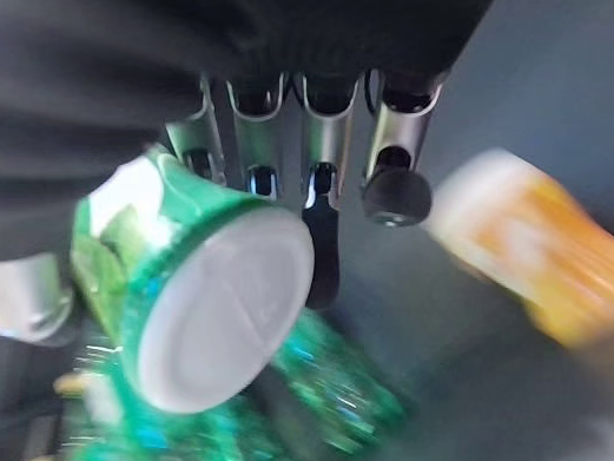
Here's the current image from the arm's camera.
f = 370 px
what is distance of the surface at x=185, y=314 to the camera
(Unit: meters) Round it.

Approx. 0.08 meters.

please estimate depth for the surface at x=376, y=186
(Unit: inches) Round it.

Approx. 4 inches.

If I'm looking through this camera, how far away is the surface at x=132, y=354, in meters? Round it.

Approx. 0.08 meters.

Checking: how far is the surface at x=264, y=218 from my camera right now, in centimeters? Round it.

Approx. 8 centimeters.

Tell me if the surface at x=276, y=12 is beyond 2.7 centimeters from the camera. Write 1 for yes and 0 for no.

1

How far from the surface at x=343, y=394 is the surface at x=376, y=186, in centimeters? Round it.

Approx. 25 centimeters.

